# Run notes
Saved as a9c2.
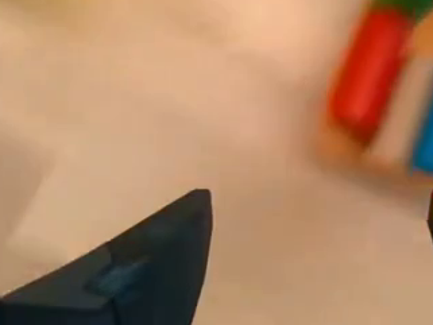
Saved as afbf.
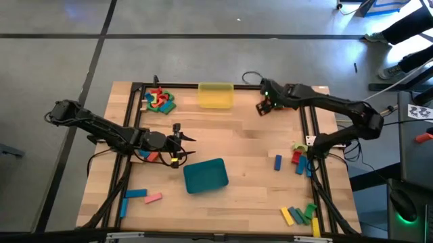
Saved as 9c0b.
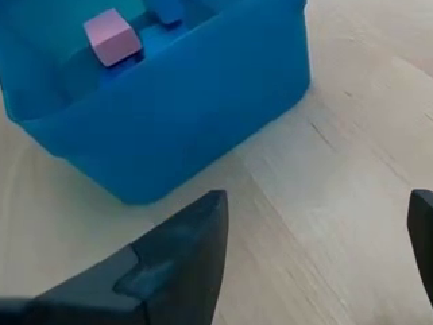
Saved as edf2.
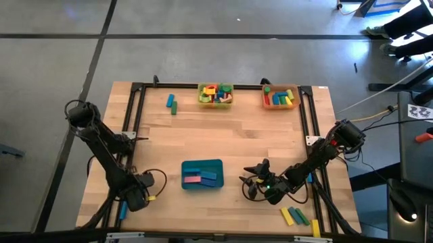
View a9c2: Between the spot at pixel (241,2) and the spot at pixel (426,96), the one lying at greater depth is the spot at pixel (241,2).
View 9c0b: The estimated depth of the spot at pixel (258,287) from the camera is 16.3 centimeters.
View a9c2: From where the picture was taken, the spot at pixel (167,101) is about 24.2 centimeters away.
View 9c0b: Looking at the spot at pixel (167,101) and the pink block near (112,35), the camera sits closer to the spot at pixel (167,101).
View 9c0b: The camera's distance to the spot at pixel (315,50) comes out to 23.6 centimeters.
